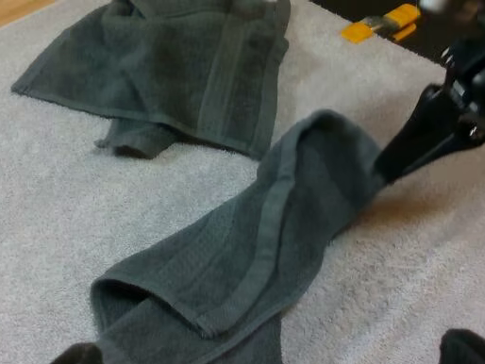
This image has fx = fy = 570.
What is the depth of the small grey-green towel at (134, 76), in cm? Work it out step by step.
Physical span ≈ 24.8 cm
Endpoints: (23, 75), (277, 79)
Span in pixels = √((277 − 23)² + (79 − 75)²) = 254 px
Depth = focal length × physical span ÷ span in pixels = 570 × 24.8 ÷ 254 = 55.7 cm
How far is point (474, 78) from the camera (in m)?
0.373
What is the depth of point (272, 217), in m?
0.430
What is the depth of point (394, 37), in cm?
69.8
